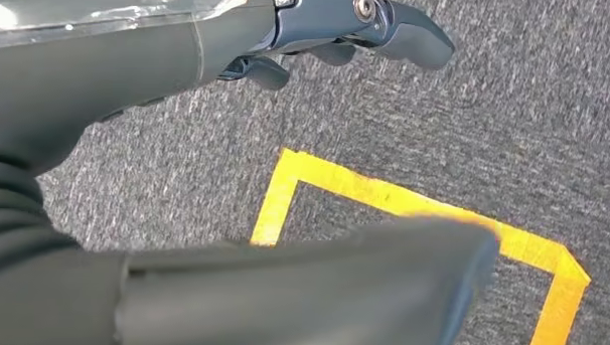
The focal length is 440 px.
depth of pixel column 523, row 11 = 62.7 cm
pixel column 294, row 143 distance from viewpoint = 72.3 cm
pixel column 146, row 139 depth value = 78.2 cm
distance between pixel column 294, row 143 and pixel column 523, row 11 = 41.3 cm
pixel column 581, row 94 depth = 61.1 cm
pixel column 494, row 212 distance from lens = 64.6 cm
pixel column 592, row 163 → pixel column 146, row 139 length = 72.7 cm
